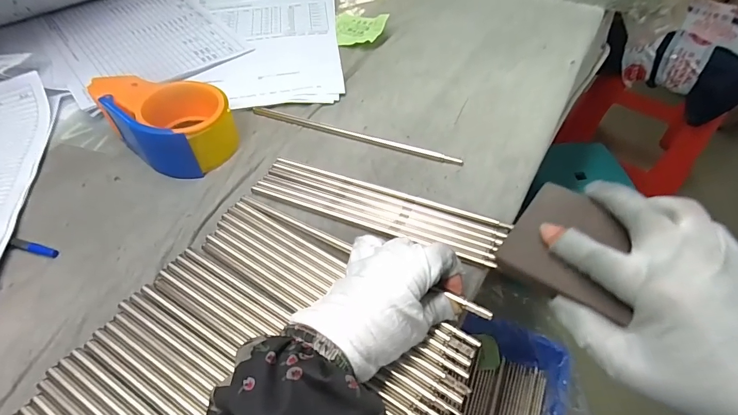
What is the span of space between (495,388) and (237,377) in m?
0.91

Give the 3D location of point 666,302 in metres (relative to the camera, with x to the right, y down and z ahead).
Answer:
(0.148, 0.047, 0.194)

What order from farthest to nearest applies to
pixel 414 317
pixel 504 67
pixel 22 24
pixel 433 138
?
pixel 22 24 > pixel 504 67 > pixel 433 138 > pixel 414 317

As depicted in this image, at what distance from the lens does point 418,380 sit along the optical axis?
0.26 m

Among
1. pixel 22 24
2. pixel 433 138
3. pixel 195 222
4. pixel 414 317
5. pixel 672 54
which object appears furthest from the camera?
pixel 672 54

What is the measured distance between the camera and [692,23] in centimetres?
104.4

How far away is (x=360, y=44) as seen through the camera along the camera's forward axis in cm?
50.9

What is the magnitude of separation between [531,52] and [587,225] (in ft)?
1.13

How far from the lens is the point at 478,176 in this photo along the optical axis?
14.87 inches

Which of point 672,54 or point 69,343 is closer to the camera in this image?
point 69,343

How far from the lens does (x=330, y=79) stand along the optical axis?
0.47 m

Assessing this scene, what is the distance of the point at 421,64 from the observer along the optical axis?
50.3 cm

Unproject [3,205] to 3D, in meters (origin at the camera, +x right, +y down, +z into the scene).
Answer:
(-0.341, -0.002, 0.365)

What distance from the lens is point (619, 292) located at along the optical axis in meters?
0.21

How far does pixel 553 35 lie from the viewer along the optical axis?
533 millimetres

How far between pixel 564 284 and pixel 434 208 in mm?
136

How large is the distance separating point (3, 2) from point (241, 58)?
1.156ft

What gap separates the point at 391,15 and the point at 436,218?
1.206ft

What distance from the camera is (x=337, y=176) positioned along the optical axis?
381mm

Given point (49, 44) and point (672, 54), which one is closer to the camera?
point (49, 44)

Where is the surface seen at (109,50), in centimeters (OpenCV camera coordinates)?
(-35.1, -21.2, 52.9)

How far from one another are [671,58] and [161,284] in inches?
49.99

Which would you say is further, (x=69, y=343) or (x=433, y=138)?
(x=433, y=138)
